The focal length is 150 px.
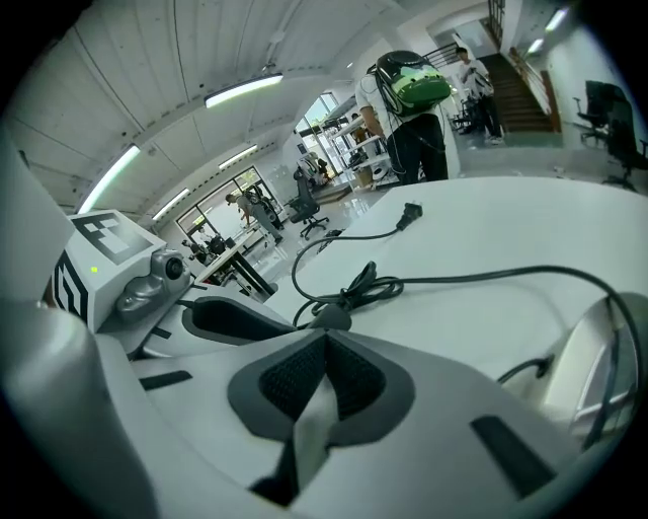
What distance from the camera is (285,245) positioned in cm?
319.6

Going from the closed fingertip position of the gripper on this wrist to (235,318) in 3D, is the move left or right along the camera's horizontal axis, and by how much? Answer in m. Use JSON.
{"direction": "left", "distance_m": 0.072}

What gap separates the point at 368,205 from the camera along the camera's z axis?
2.60 m

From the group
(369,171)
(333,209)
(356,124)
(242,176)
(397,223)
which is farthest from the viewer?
(242,176)

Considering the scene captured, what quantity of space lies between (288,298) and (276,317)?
0.279 ft

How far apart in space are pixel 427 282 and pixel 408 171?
3.456 feet

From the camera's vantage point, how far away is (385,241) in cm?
19.8

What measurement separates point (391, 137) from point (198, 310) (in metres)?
1.15

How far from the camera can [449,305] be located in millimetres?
93

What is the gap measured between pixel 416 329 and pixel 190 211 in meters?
6.43

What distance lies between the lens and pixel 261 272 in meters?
2.77

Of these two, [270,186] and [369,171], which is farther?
[270,186]

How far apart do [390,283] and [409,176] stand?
1.07 metres

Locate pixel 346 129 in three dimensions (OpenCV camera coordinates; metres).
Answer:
(0.381, -2.411, 2.399)

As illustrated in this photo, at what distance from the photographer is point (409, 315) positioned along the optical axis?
106mm

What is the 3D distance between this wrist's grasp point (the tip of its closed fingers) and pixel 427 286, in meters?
0.10

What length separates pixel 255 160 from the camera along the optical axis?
4510 millimetres

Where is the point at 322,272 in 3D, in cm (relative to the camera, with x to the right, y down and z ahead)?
(-0.6, 2.3, 22.3)

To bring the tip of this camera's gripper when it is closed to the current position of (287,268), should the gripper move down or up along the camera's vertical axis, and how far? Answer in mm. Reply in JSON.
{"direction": "down", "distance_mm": 126}

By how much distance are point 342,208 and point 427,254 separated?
3.23 meters

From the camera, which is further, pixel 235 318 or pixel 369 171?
pixel 369 171

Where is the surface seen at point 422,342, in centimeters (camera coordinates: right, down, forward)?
(6.5, 5.8, 8.6)

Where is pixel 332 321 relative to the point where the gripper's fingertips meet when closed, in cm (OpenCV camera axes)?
(1.2, -0.2, 0.7)

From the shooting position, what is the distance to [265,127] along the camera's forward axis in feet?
10.51

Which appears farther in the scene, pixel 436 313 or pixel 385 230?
pixel 385 230

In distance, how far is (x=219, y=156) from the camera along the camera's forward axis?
299.6 cm

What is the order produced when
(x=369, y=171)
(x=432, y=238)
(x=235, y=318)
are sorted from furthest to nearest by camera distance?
(x=369, y=171), (x=432, y=238), (x=235, y=318)
